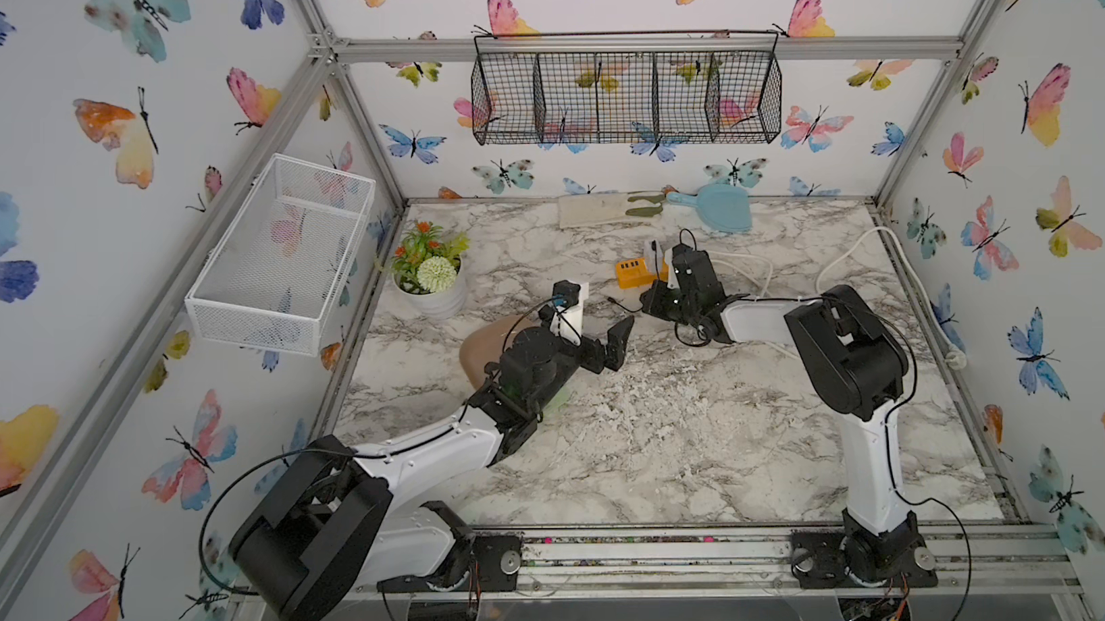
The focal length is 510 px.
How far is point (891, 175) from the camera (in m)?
1.196
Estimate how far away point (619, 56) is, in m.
0.950
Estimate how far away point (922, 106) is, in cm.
106.4
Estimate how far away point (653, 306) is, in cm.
92.4
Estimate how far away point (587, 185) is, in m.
1.246
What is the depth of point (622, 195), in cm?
124.3
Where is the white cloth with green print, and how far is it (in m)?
(581, 210), 1.204 m
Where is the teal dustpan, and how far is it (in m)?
(725, 207), 1.220 m
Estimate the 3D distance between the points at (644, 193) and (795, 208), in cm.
36.4
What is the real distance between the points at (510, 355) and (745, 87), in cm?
69.4
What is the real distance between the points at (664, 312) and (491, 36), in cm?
60.7
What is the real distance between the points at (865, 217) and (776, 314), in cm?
69.4
